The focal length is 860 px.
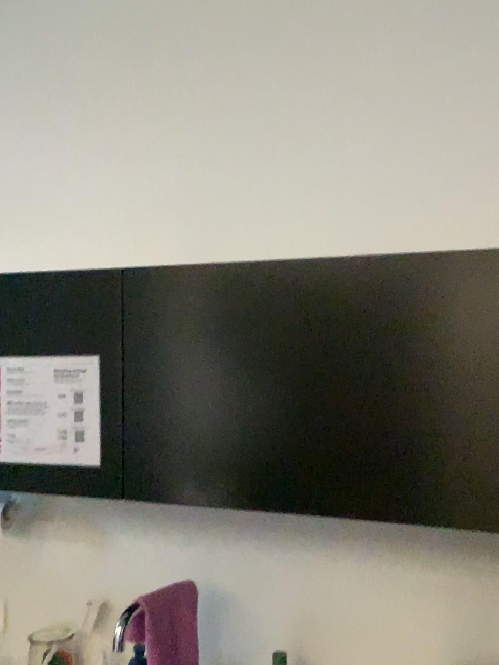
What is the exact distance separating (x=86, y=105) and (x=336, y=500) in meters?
1.21

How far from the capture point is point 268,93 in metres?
1.90

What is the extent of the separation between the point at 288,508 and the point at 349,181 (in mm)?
711

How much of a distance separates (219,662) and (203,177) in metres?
1.09

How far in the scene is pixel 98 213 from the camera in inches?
83.1

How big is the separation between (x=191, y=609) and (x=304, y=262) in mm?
834

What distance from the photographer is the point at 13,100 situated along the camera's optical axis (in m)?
2.24

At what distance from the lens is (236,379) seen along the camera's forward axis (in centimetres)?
155

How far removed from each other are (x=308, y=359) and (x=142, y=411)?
1.16 feet

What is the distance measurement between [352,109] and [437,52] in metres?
0.21

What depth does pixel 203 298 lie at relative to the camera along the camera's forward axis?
158 cm

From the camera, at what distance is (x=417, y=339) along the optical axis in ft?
4.58

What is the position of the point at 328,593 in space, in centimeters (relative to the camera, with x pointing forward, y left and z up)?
(185, -17, -55)

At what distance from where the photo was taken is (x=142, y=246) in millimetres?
2041

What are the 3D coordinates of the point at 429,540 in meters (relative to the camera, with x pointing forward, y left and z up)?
(1.71, -0.36, -0.41)

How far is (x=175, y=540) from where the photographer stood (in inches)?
80.1

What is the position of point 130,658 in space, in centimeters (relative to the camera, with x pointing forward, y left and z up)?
(206, 27, -75)

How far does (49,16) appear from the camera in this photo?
218 cm
